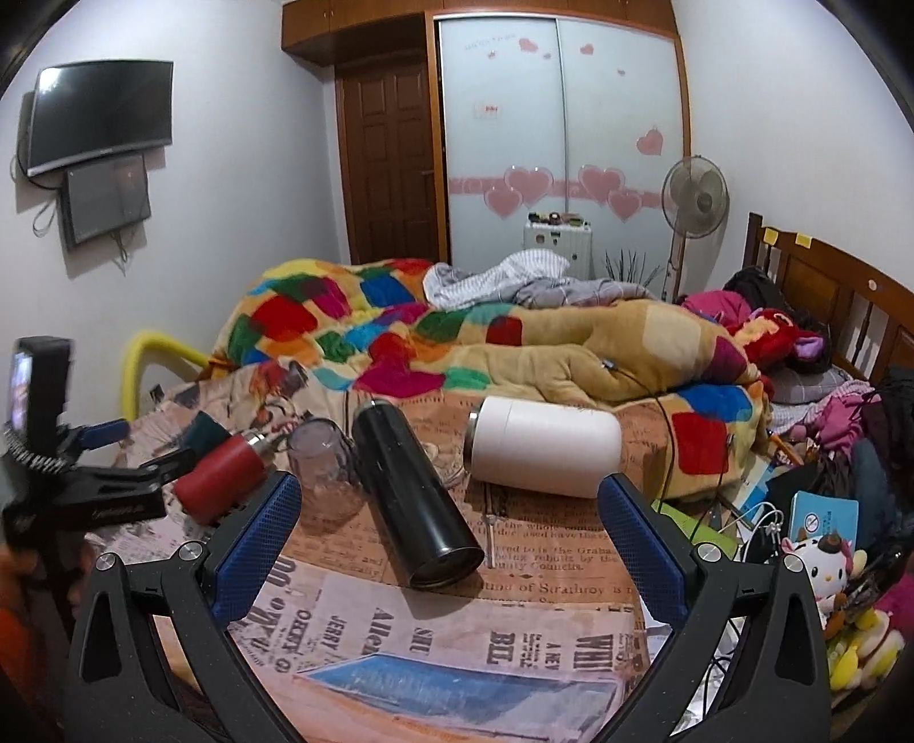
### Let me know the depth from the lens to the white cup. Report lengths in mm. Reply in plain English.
The depth of the white cup is 291 mm.

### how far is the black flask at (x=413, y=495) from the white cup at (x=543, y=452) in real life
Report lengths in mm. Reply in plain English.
The direct distance between the white cup and the black flask works out to 115 mm.

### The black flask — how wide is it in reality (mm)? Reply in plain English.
The black flask has a width of 61 mm.

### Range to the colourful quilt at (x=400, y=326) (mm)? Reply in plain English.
The z-distance from the camera to the colourful quilt is 842 mm.

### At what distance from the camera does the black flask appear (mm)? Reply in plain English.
The black flask has a depth from the camera of 272 mm.

